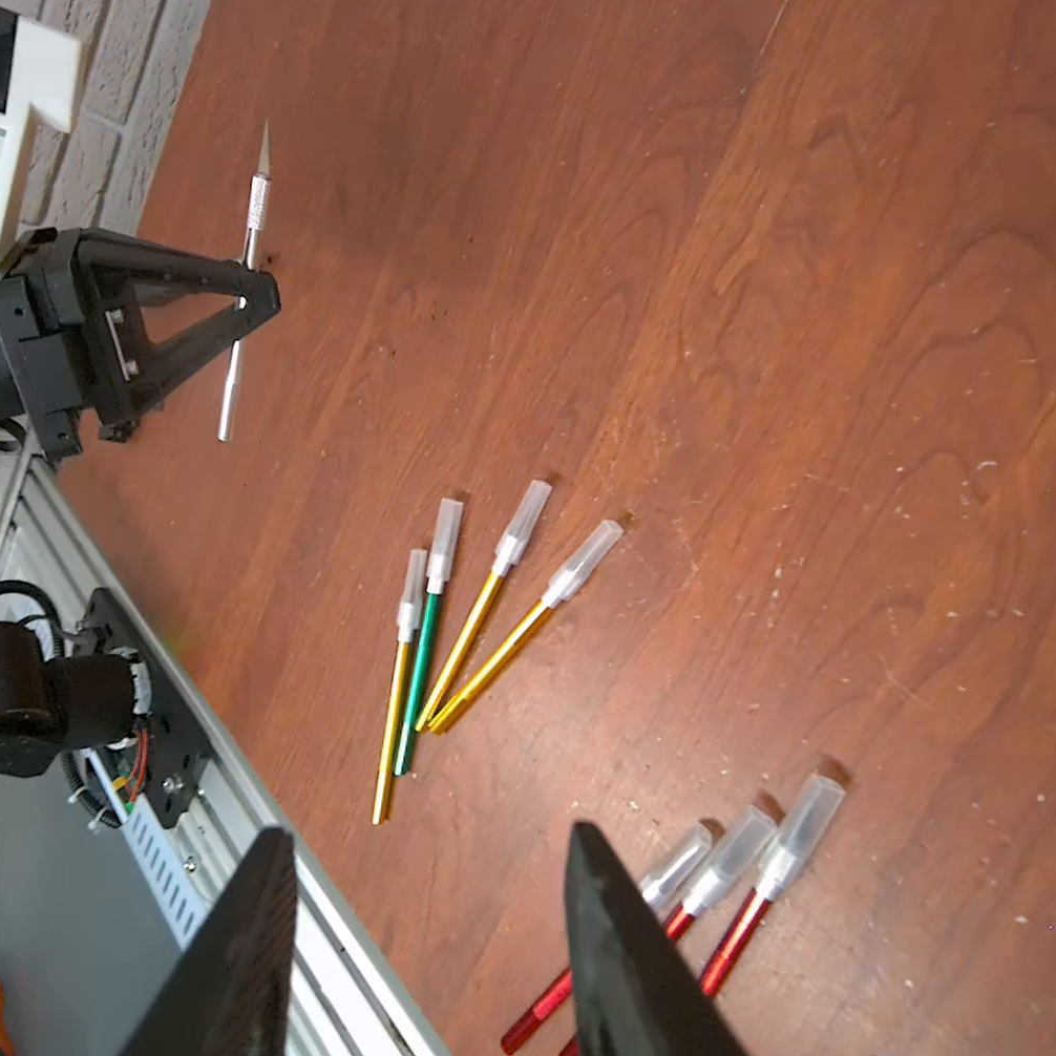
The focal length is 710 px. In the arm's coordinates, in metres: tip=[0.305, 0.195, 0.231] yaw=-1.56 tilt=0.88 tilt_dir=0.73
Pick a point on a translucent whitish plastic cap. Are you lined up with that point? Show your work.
Translucent whitish plastic cap: at (574, 571)
Spot straight below the gripper: (436, 869)
Offset right in the image ≈ -0.092 m, ignoring height (the point only appears right of the landing spot because of the viewpoint)
Offset up in the image ≈ 0.041 m
Image right, in the arm's axes = (cos(yaw), sin(yaw)) = (cos(-1.56), sin(-1.56)) = (0.011, -1.000)
Image up, in the arm's axes = (-sin(yaw), cos(yaw)) = (1.000, 0.011)
Move = offset right × image right + offset up × image up = -0.092 × (0.011, -1.000) + 0.041 × (1.000, 0.011) = (0.040, 0.092) m
Target = tip + move = (0.305, 0.195) + (0.040, 0.092) = (0.345, 0.287) m
Distance to move = √(0.040² + 0.092²) = 0.100 m
Lined up (within 0.02 m)? 0.100 ≥ 0.02, so no
